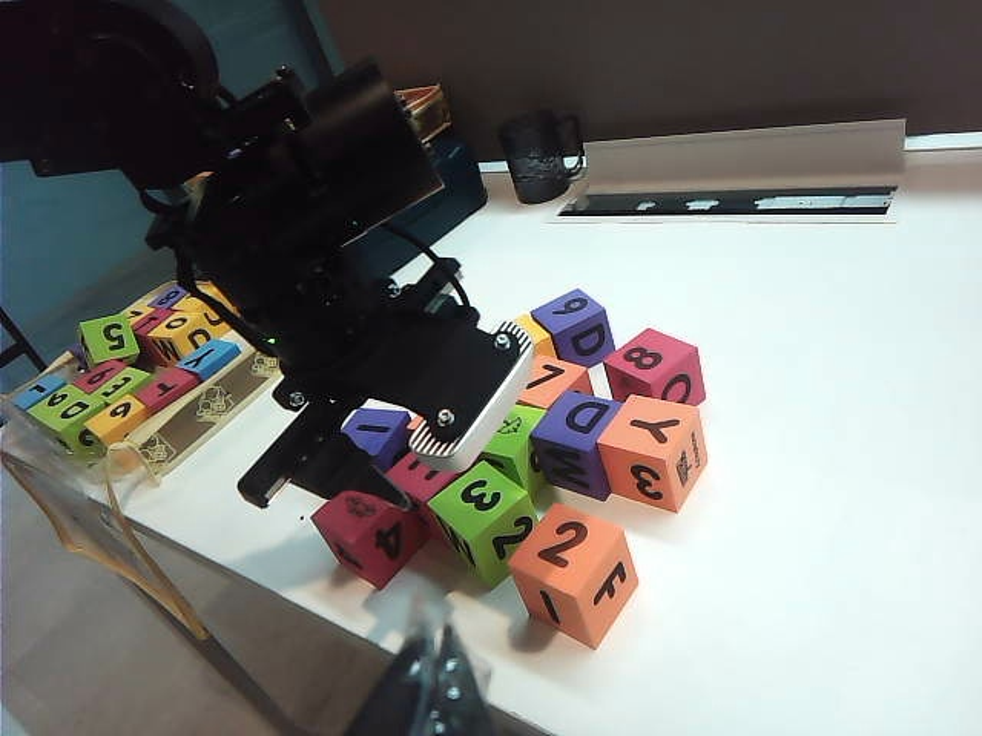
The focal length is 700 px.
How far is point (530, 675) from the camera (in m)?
0.40
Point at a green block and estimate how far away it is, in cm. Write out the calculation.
Position in the image: (485, 512)
Opposite edges: (456, 548), (526, 492)
Size in pixels = sqrt((526 - 456)**2 + (548 - 492)**2) = 90 px
Actual size ~ 5.7 cm
Depth = focal length * actual size / size in pixels = 700 * 5.7 / 90 = 44.3 cm
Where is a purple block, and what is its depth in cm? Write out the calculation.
Position in the image: (574, 422)
Opposite edges: (567, 487), (579, 393)
Size in pixels = sqrt((579 - 567)**2 + (487 - 393)**2) = 95 px
Actual size ~ 6.8 cm
Depth = focal length * actual size / size in pixels = 700 * 6.8 / 95 = 50.1 cm
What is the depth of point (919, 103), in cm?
70.6
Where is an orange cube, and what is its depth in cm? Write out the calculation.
Position in the image: (574, 574)
Opposite edges: (526, 539), (625, 603)
Size in pixels = sqrt((625 - 526)**2 + (603 - 539)**2) = 118 px
Actual size ~ 6.9 cm
Depth = focal length * actual size / size in pixels = 700 * 6.9 / 118 = 40.9 cm
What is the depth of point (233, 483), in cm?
63.3
